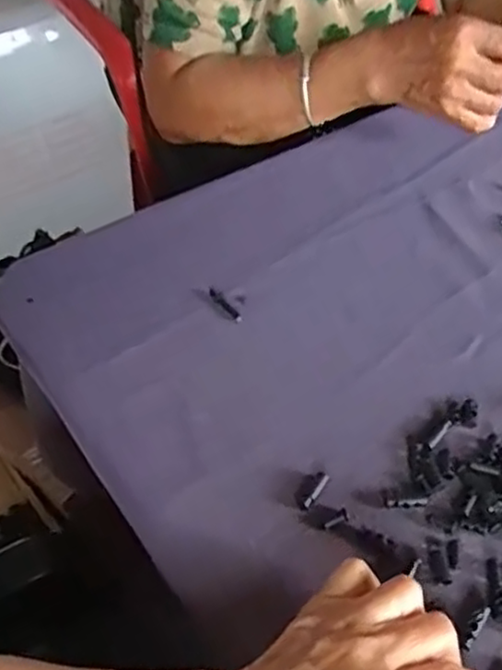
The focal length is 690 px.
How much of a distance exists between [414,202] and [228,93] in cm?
19.3

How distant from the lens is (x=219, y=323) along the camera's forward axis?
501 millimetres

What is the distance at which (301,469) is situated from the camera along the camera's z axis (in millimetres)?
415

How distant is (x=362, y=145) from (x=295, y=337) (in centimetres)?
24.3

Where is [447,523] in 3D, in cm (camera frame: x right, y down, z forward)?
(11.3, 10.8, 37.6)

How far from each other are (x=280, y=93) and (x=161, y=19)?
135 mm

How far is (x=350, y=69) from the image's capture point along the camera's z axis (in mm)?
606

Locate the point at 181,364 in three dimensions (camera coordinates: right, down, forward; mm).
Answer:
(-45, 22, 485)

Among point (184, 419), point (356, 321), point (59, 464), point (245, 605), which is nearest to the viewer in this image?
point (245, 605)

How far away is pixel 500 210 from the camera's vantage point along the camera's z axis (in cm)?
57.0

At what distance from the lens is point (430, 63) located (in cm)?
56.4

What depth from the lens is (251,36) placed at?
2.498 ft

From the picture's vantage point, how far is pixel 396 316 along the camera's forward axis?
499 mm

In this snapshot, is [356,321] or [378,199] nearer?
[356,321]

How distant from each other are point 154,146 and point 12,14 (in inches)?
59.38

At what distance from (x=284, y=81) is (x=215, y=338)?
262 mm

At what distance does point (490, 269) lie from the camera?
20.53 inches

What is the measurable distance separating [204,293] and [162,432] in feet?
0.397

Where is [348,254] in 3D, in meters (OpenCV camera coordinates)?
(0.079, -0.062, 0.544)

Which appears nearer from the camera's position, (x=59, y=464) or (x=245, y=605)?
(x=245, y=605)

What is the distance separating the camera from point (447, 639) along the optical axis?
0.958 ft

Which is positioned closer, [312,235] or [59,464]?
[312,235]

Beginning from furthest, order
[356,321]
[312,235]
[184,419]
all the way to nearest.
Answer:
[312,235] > [356,321] > [184,419]
